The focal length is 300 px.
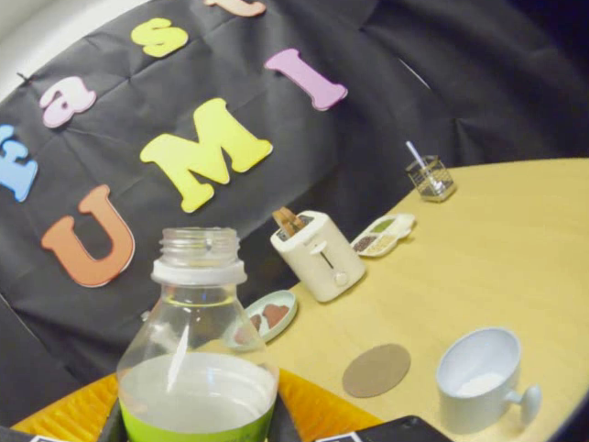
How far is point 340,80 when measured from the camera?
93.0cm

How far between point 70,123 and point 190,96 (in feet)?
1.396

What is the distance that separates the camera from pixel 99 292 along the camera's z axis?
2.403 ft

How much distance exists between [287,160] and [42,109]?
909 millimetres

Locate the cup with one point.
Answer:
[479,380]

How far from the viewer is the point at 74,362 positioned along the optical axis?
658 mm

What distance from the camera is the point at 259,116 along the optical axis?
867 millimetres

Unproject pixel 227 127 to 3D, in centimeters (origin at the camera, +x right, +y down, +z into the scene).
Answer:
(-18.5, -33.1, 84.5)

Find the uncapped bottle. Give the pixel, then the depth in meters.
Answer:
[195, 391], 0.078 meters

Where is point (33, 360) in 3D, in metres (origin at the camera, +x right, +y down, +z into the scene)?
(-0.758, 0.493, 0.529)

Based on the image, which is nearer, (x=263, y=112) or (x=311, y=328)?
(x=311, y=328)

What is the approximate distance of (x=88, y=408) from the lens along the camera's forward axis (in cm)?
7.0

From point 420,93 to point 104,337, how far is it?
1524mm

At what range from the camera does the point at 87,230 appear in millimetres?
738

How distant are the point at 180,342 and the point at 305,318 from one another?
1.768 feet

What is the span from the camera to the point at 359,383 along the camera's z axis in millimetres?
334

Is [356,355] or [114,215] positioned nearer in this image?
[356,355]

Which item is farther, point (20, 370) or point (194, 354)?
point (20, 370)

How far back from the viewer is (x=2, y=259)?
0.610 meters
